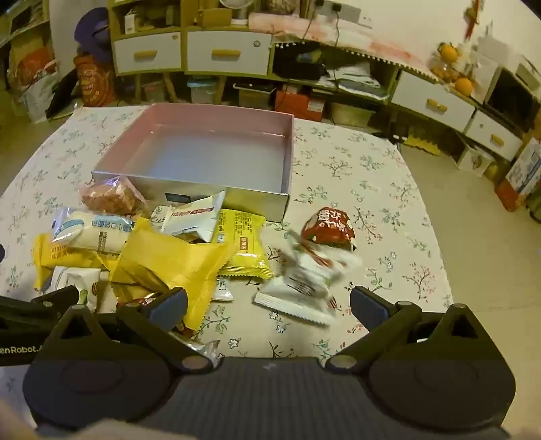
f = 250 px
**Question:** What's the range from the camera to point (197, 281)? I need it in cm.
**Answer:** It's about 17.9 cm away.

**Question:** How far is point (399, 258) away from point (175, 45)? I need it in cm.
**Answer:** Close to 113.7 cm.

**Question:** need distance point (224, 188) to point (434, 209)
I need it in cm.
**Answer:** Roughly 93.5 cm.

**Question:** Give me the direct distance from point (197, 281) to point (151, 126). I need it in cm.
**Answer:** It's about 33.8 cm.

